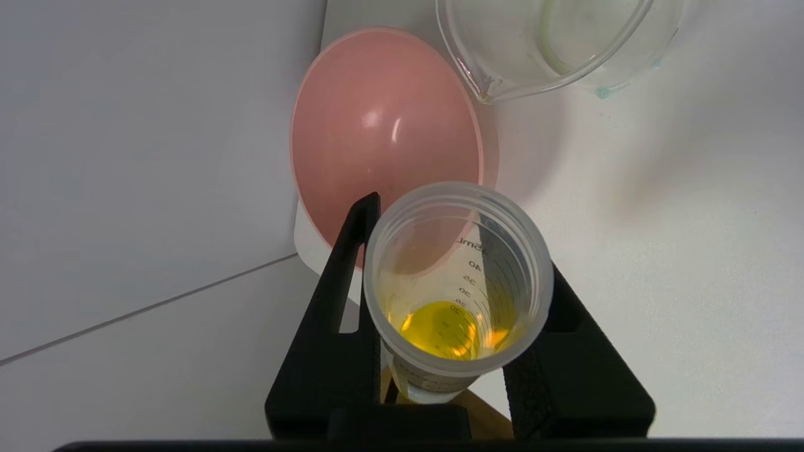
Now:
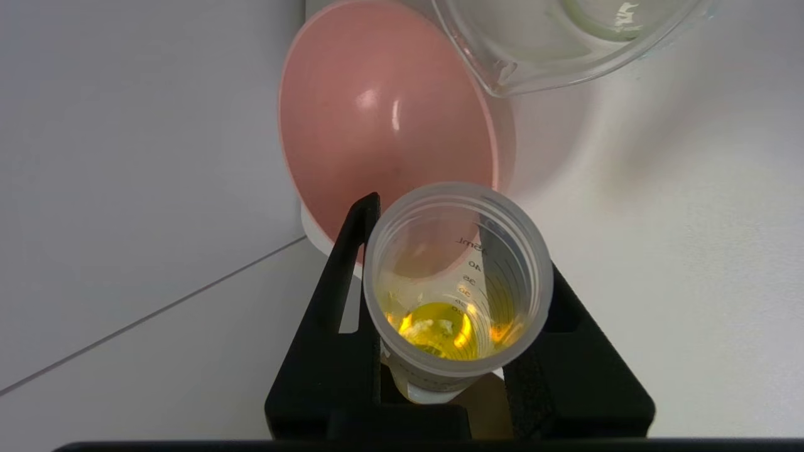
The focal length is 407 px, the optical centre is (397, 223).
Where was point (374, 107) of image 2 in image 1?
[377, 125]
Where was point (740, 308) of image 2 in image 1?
[692, 313]
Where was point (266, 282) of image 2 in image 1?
[256, 293]
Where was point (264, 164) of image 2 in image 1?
[268, 176]
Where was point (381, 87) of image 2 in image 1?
[386, 108]
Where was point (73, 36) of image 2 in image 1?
[123, 40]
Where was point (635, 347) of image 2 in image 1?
hidden
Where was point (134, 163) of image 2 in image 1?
[154, 159]
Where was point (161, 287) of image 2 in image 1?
[158, 283]
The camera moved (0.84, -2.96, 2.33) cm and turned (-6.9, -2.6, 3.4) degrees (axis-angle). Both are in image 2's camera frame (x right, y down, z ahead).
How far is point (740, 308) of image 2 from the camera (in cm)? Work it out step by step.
Match in image 1: (692, 313)
Lens distortion: small
Without the rotation = (692, 313) rotated by (6.9, 2.6, -3.4) degrees = (719, 247)
Disparity in y = 247 - 308 = -61 px
Pixels from centre = 247 - 223 = 24 px
Depth = (focal length * move down - pixels from centre * move ahead) / disparity = (407 * (-2.96) - 24 * 2.33) / (-61) = (-1204.72 - 55.92) / (-61) = -1260.64 / (-61) = 20.7 cm
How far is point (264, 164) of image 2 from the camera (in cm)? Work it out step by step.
Match in image 1: (268, 176)
Lens distortion: small
Without the rotation = (268, 176) rotated by (6.9, 2.6, -3.4) degrees = (282, 134)
Disparity in y = 134 - 164 = -30 px
Pixels from centre = 134 - 223 = -89 px
Depth = (focal length * move down - pixels from centre * move ahead) / disparity = (407 * (-2.96) - (-89) * 2.33) / (-30) = (-1204.72 - (-207.37)) / (-30) = -997.35 / (-30) = 33.2 cm
